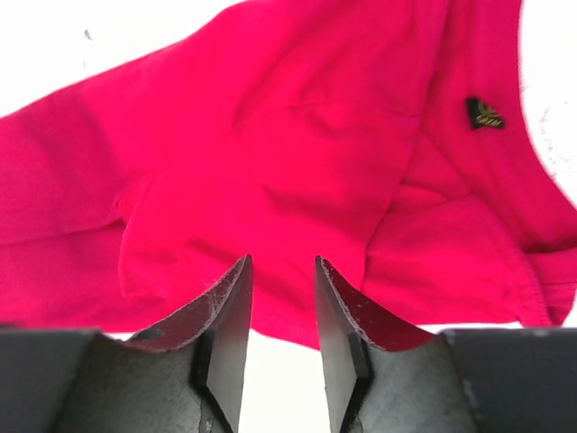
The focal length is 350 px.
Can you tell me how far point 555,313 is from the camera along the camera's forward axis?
0.579 feet

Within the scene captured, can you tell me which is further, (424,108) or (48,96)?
(48,96)

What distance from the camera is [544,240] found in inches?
6.95

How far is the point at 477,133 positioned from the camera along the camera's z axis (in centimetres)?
18.0

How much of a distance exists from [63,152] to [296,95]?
8.20 inches

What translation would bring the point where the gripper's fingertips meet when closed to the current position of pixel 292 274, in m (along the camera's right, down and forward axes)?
(0.006, 0.016, 0.081)

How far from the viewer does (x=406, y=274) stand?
0.665ft

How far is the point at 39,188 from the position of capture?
12.03 inches

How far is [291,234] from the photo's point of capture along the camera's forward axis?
223mm

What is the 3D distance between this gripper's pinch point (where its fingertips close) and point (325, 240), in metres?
0.067

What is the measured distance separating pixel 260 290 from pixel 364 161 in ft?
0.364

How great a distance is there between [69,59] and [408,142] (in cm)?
26.4

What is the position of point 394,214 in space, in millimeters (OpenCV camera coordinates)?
(60, -2, 197)

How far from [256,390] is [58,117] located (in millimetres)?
268

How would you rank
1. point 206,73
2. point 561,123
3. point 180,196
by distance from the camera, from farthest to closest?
point 180,196 → point 206,73 → point 561,123

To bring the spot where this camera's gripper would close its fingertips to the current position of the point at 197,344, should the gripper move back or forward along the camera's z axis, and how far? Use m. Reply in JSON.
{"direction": "back", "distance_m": 0.084}

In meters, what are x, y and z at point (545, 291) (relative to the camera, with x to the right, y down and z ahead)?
(0.130, 0.037, 0.175)

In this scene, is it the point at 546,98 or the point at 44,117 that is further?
the point at 44,117

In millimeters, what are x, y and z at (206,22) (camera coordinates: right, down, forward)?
(-53, -127, 228)

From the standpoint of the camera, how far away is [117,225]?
281mm

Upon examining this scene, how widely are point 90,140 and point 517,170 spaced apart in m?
0.291

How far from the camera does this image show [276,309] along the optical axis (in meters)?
0.238

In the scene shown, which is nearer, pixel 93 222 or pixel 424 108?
pixel 424 108

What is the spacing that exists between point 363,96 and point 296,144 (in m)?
0.047

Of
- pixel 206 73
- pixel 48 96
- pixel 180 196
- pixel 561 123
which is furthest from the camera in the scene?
pixel 48 96

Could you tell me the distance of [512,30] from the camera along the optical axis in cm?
16.9

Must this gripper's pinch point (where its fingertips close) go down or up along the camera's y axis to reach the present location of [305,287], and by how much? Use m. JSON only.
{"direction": "down", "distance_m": 0.024}
